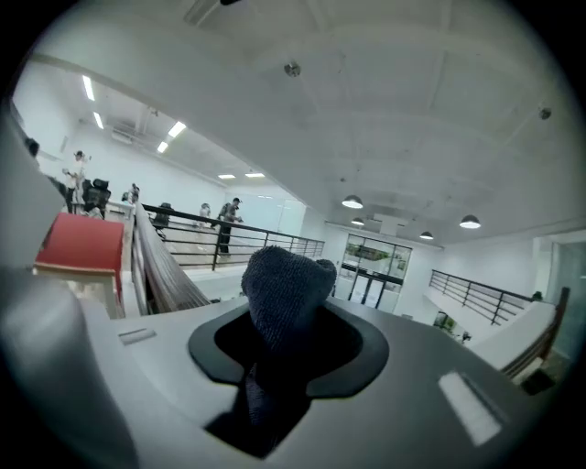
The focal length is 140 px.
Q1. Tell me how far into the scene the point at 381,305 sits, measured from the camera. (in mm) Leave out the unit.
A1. 5619

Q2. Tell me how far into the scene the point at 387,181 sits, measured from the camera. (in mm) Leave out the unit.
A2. 3356

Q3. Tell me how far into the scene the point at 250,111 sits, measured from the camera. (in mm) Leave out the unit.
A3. 1684

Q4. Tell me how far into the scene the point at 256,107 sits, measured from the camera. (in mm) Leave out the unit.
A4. 1733

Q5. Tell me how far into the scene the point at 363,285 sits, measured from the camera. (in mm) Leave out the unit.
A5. 6079

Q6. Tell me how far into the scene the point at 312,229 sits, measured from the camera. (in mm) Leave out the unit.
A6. 5513

